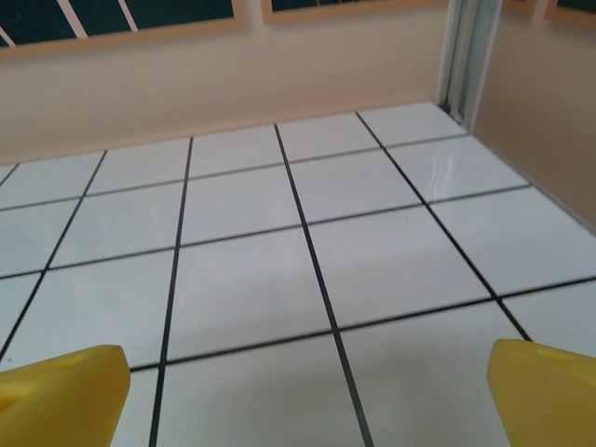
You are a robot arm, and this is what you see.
Say whether point [387, 298] sits closer to the lens than point [484, 187] does.
Answer: Yes
Would you say point [379, 242] is behind point [194, 366], depth-wise, from the camera's view?
Answer: Yes
I want to know how far point [273, 318] is from the camera.
Answer: 225 mm
How far does point [80, 392] lie from the point of view of this shot?
Answer: 76 mm
distance point [273, 318] and point [484, 187]
Answer: 215 mm
Using depth, how far is point [194, 366] from point [494, 340]?
Answer: 167 mm
How much distance separates the camera from point [494, 340]?
Answer: 202 mm
Determine the distance from point [387, 298] to point [379, 242].
Answer: 52 mm
